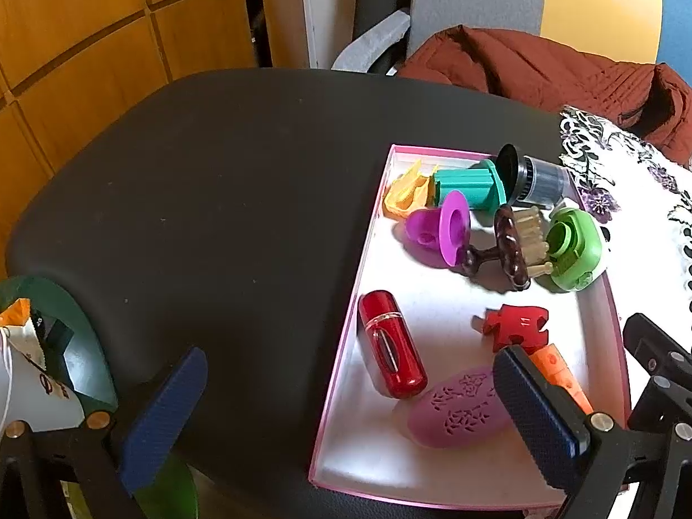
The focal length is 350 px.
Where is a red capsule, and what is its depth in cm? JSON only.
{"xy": [390, 347], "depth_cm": 20.1}
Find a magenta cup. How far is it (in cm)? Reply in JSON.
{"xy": [442, 230], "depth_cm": 23.7}
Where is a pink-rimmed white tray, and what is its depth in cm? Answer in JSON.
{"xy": [354, 302], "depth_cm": 22.4}
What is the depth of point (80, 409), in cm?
19.4
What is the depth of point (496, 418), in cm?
16.1
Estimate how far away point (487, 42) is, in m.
0.659
